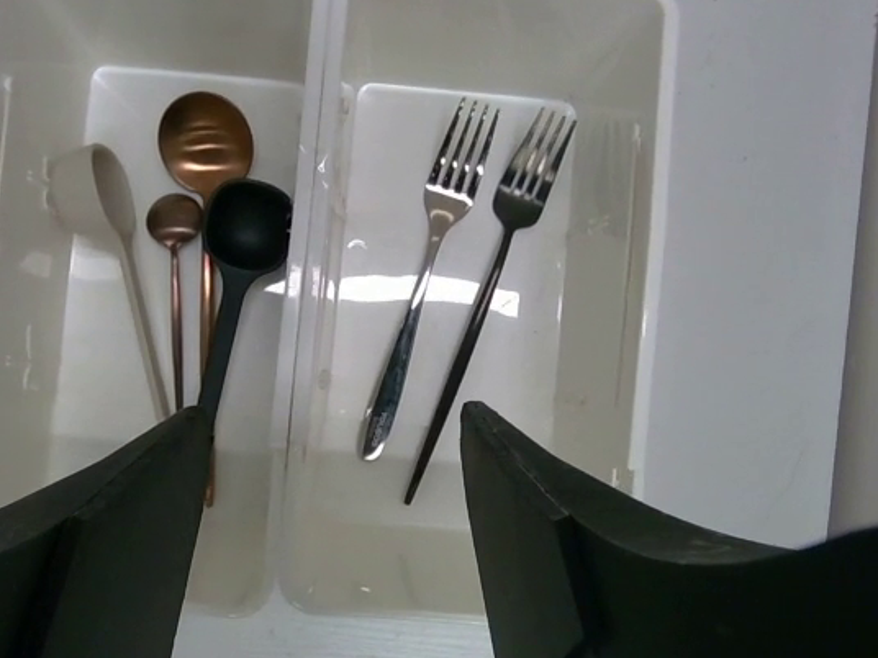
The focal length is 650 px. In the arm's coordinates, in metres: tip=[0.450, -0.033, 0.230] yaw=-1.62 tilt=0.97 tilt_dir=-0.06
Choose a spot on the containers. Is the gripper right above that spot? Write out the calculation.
Containers: at (318, 135)
Spot straight below the gripper: (342, 408)
Error right in the image: about -0.007 m
Error up in the image: about 0.111 m
Image right, in the arm's axes = (cos(yaw), sin(yaw)) = (cos(-1.62), sin(-1.62)) = (-0.049, -0.999)
Image up, in the arm's axes = (-sin(yaw), cos(yaw)) = (0.999, -0.049)
Move = error right * image right + error up * image up = -0.007 * (-0.049, -0.999) + 0.111 * (0.999, -0.049) = (0.111, 0.002) m
Target = tip + move = (0.450, -0.033) + (0.111, 0.002) = (0.561, -0.031) m
Length of the move = sqrt(0.111^2 + 0.002^2) = 0.111 m
Lined up (within 0.02 m)? 0.111 >= 0.02, so no
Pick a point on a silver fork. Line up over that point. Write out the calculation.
Silver fork: at (452, 198)
Spot straight below the gripper: (342, 408)
Error right in the image: about 0.060 m
Error up in the image: about 0.110 m
Image right, in the arm's axes = (cos(yaw), sin(yaw)) = (cos(-1.62), sin(-1.62)) = (-0.049, -0.999)
Image up, in the arm's axes = (-sin(yaw), cos(yaw)) = (0.999, -0.049)
Move = error right * image right + error up * image up = 0.060 * (-0.049, -0.999) + 0.110 * (0.999, -0.049) = (0.107, -0.065) m
Target = tip + move = (0.450, -0.033) + (0.107, -0.065) = (0.557, -0.098) m
Length of the move = sqrt(0.107^2 + (-0.065)^2) = 0.125 m
Lined up before the move (within 0.02 m)? 0.125 >= 0.02, so no
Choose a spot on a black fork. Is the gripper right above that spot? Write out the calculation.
Black fork: at (523, 195)
Spot straight below the gripper: (342, 408)
Error right in the image: about 0.097 m
Error up in the image: about 0.112 m
Image right, in the arm's axes = (cos(yaw), sin(yaw)) = (cos(-1.62), sin(-1.62)) = (-0.049, -0.999)
Image up, in the arm's axes = (-sin(yaw), cos(yaw)) = (0.999, -0.049)
Move = error right * image right + error up * image up = 0.097 * (-0.049, -0.999) + 0.112 * (0.999, -0.049) = (0.107, -0.102) m
Target = tip + move = (0.450, -0.033) + (0.107, -0.102) = (0.557, -0.135) m
Length of the move = sqrt(0.107^2 + (-0.102)^2) = 0.148 m
Lined up (within 0.02 m)? 0.148 >= 0.02, so no
